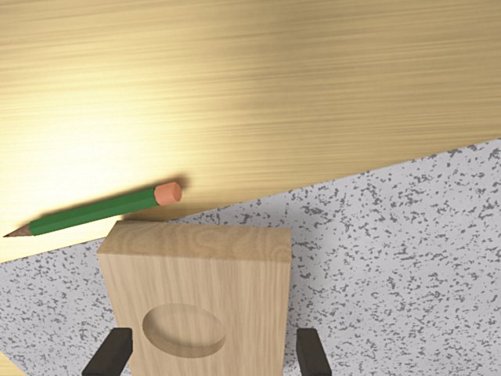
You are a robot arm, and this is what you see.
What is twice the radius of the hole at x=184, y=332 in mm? 44
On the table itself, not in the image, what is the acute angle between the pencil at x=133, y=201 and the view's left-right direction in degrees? 19
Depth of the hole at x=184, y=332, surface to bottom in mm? 7
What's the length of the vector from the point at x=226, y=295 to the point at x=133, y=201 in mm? 62
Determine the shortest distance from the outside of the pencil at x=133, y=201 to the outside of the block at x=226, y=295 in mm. 4
